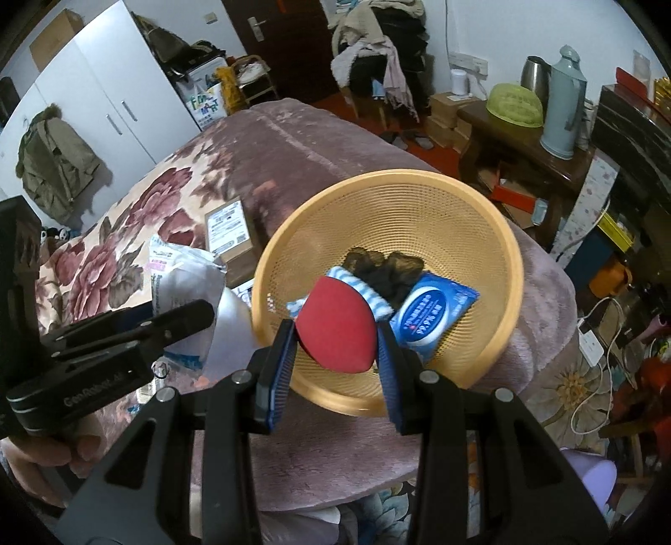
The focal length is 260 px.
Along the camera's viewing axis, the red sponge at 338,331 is 5 in out.
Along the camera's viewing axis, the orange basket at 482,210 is 9 in out.
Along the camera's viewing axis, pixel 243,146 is 28 in out.
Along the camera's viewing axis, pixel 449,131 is 47 in out.
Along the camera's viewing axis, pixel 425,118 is 54 in out.
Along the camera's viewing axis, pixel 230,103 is 55 in out.
